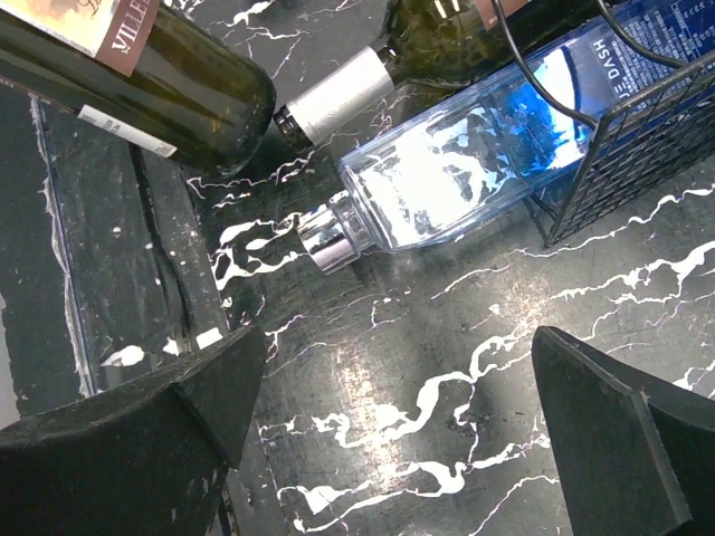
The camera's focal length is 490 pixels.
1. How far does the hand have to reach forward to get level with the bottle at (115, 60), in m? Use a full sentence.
The bottle at (115, 60) lies ahead of the gripper tips, along the gripper axis, by 0.14m.
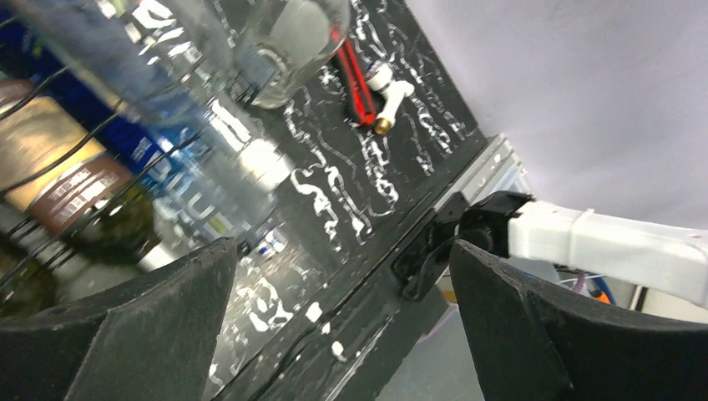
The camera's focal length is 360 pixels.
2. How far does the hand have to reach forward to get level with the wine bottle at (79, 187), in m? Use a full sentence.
The wine bottle at (79, 187) lies ahead of the gripper tips, along the gripper axis, by 0.10m.
